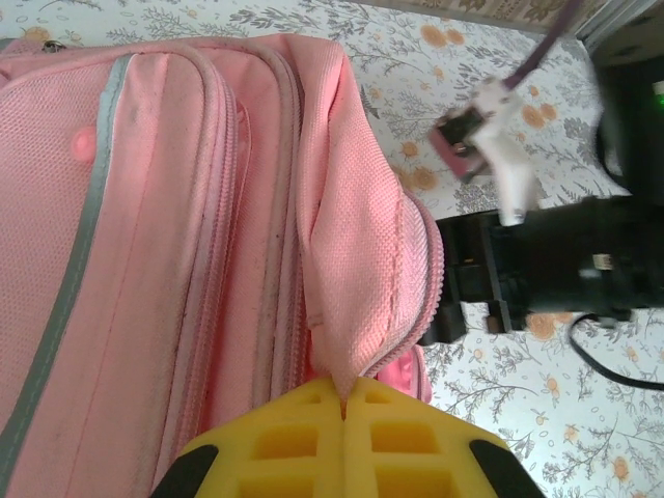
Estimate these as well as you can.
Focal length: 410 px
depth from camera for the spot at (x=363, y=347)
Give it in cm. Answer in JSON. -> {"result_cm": 8.5}
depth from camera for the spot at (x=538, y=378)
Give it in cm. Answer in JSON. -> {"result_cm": 41.4}
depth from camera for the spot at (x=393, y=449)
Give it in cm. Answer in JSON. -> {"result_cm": 7.3}
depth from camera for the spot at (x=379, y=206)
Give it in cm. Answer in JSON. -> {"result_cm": 9.7}
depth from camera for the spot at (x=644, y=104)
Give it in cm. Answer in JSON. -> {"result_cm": 13.7}
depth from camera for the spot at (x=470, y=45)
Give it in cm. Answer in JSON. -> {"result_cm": 58.5}
